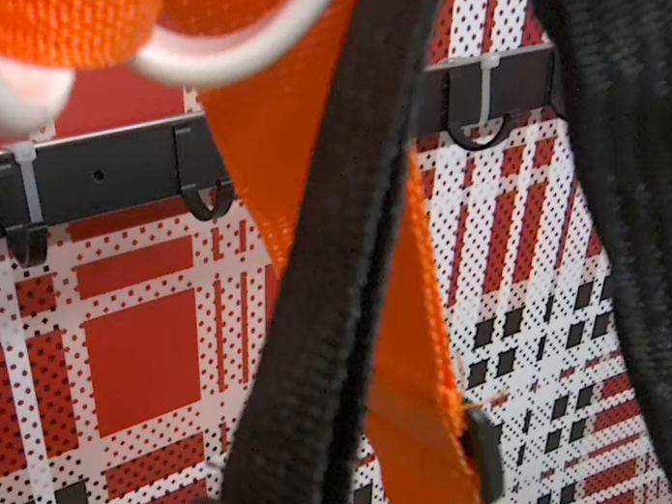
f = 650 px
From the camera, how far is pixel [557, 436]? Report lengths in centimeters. about 65.8 cm
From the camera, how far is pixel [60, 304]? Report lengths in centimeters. about 30.6 cm
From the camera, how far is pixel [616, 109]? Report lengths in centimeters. about 12.7 cm
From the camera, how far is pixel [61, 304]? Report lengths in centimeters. about 30.6 cm
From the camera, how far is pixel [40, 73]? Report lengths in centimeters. about 7.4 cm
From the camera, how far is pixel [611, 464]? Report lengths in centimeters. about 72.4 cm
